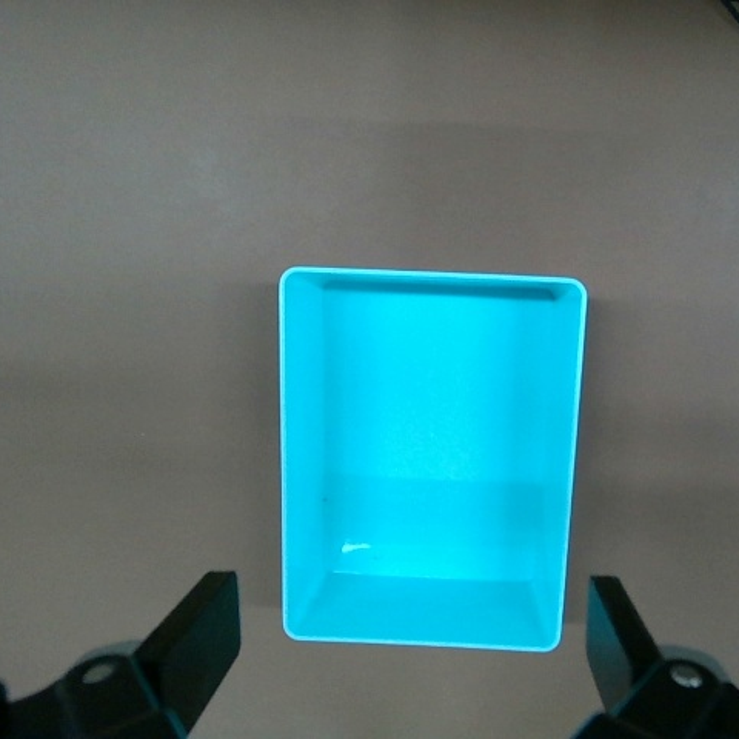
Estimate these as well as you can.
distance camera to the turquoise bin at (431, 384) ... 56 cm
